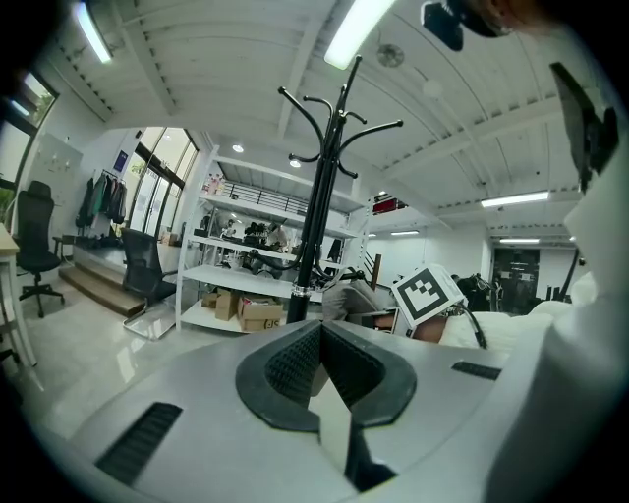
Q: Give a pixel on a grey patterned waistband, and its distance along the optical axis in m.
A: Grey patterned waistband not visible.
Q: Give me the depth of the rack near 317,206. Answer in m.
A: Approximately 0.36 meters.
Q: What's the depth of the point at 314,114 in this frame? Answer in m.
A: Approximately 1.54 meters.
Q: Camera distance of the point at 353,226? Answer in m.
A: Approximately 2.08 meters.
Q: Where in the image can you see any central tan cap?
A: No central tan cap in this image.
